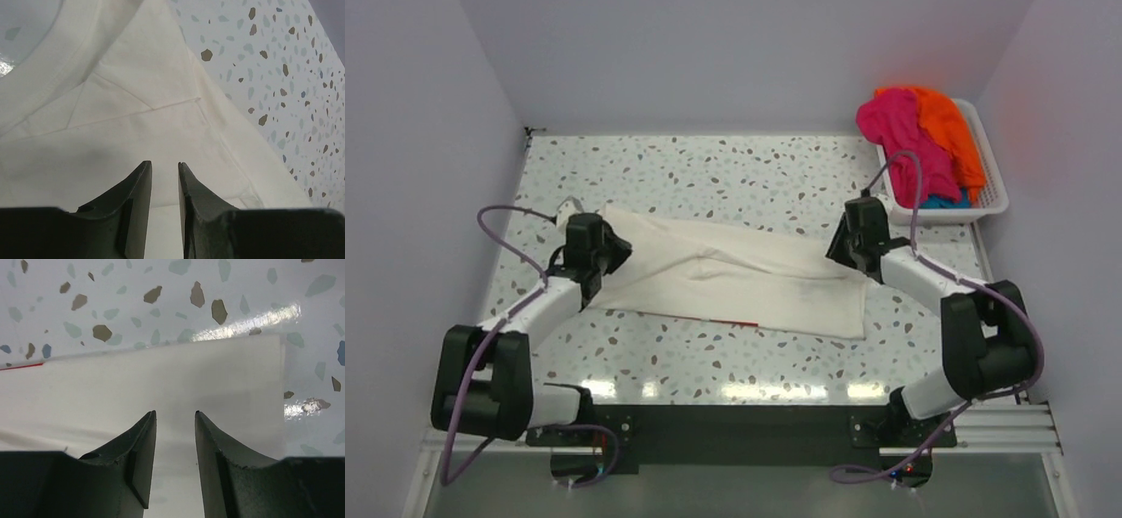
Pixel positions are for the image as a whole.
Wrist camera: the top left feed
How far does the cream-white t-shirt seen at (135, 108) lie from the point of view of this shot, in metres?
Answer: 0.212 m
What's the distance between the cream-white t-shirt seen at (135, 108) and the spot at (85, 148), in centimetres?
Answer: 6.1 cm
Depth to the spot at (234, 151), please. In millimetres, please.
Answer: 294 mm
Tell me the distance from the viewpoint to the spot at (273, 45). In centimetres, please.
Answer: 33.1 cm
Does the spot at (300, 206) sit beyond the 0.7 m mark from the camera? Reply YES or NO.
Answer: NO
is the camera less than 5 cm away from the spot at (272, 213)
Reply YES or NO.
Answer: YES
